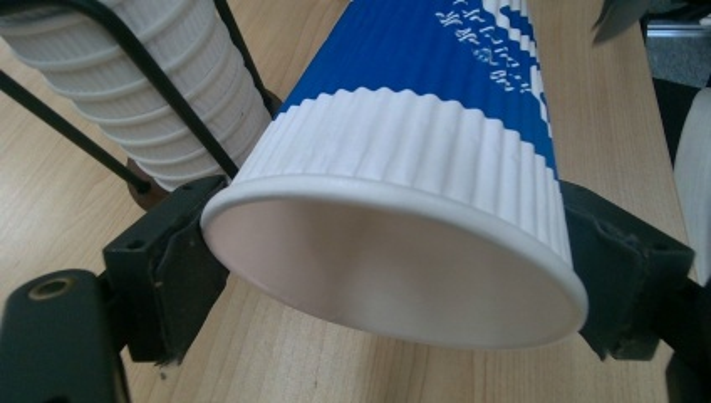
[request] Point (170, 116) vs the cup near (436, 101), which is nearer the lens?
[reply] The cup near (436, 101).
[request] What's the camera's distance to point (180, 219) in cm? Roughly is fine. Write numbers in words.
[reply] Seven centimetres.
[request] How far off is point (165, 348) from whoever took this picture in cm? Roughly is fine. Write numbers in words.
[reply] Seven centimetres.
